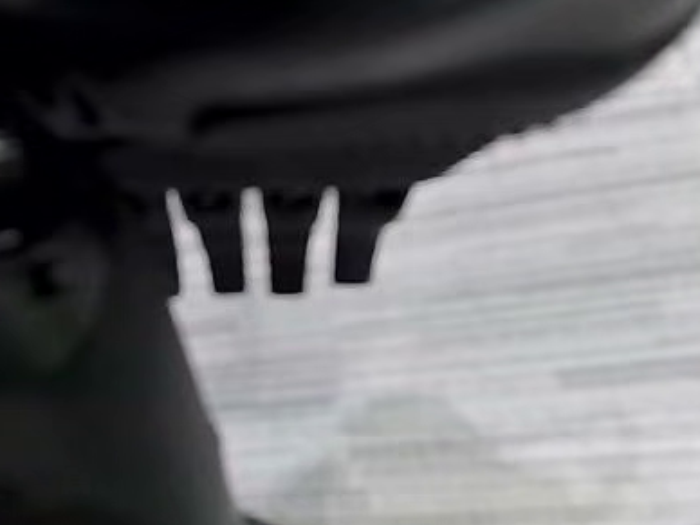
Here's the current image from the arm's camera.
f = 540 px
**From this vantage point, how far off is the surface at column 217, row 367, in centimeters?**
The camera is 73.2cm from the surface at column 217, row 367.

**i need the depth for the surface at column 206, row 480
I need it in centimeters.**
Roughly 7.6cm from the viewpoint.

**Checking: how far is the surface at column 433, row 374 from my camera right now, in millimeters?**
About 678mm from the camera.

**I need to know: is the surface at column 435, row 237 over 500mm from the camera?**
Yes

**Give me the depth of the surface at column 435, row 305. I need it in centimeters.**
71.6cm.

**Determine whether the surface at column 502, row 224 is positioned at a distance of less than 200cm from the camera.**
Yes

